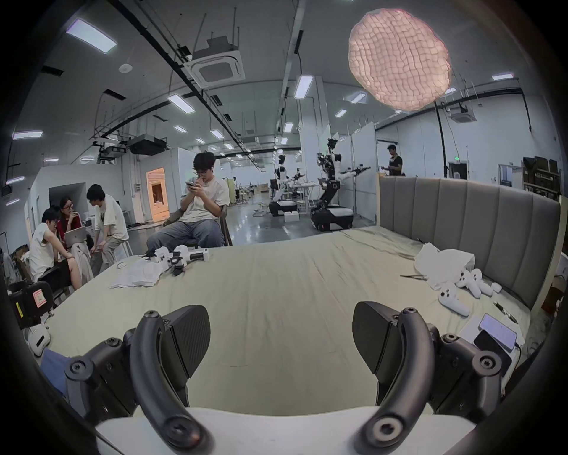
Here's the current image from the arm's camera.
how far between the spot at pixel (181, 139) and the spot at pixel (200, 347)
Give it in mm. roughly 8431 mm
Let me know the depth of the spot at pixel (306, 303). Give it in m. Roughly 0.467 m from the viewpoint.
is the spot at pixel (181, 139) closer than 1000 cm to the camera Yes.
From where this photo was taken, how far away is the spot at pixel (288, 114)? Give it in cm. About 592.9 cm.
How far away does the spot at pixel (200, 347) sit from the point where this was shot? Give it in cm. I'd say 8.1 cm.
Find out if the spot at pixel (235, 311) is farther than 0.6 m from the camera No.
